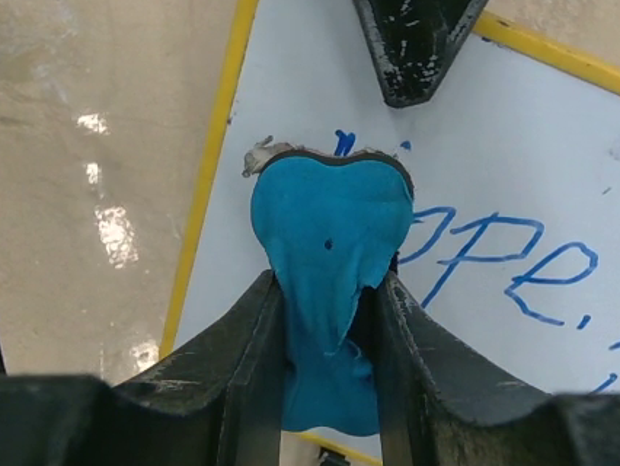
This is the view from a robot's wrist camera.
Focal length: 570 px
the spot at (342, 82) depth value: 6.4 inches
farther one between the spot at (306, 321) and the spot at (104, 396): The spot at (306, 321)
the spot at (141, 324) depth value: 11.9 inches
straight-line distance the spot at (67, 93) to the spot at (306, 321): 10.5 inches
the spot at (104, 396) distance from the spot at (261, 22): 5.5 inches
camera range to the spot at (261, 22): 6.2 inches
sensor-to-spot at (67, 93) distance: 12.6 inches
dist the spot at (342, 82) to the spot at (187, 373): 4.2 inches
